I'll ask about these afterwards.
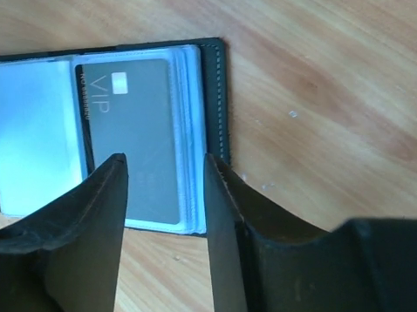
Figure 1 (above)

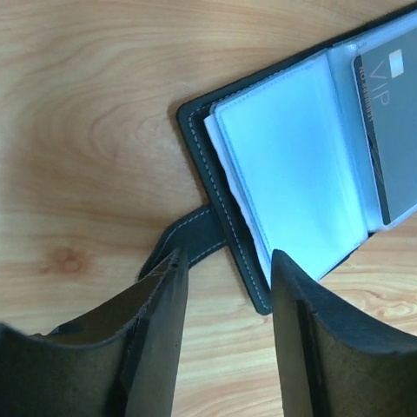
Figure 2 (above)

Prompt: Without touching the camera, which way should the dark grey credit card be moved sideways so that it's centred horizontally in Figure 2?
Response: left

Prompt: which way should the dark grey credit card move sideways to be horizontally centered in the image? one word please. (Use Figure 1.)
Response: right

